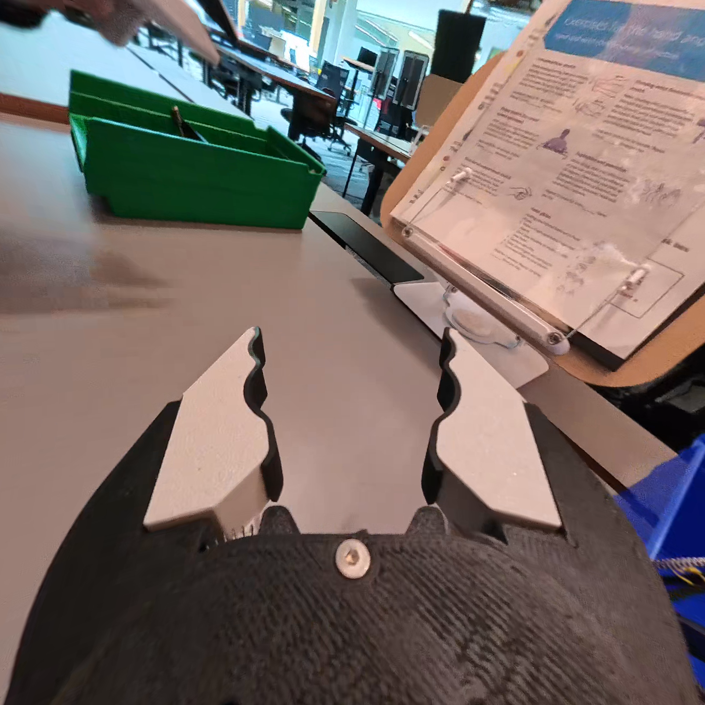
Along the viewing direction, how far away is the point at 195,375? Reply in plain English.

The image puts the point at 195,375 at a depth of 241 mm.

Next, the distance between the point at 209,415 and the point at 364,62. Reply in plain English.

As the crow flies, the point at 209,415 to the point at 364,62 is 6243 mm.

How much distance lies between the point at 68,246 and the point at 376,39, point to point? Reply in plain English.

A straight line from the point at 68,246 to the point at 376,39 would be 6960 mm long.

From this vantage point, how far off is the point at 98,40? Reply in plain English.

The depth of the point at 98,40 is 1059 mm.

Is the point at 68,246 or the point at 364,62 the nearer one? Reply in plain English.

Comparing how far the point at 68,246 and the point at 364,62 are from the camera, the nearer is the point at 68,246.

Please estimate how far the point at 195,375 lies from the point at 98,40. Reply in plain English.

The vector from the point at 195,375 to the point at 98,40 has a length of 1604 mm.

